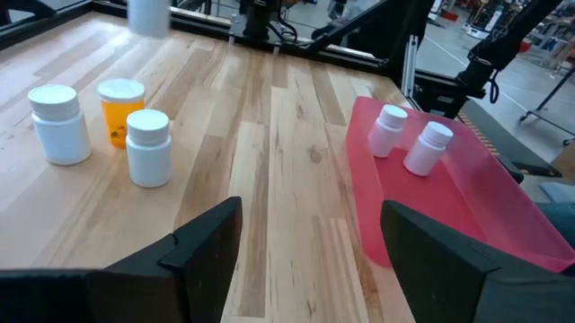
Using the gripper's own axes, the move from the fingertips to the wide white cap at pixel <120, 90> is 0.188 m left, 0.025 m up and 0.215 m forward.
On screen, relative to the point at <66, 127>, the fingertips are lower.
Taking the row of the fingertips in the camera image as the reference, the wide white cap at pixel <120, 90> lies above it.
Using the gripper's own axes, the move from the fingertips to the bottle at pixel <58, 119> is 0.222 m left, 0.003 m up and 0.164 m forward.
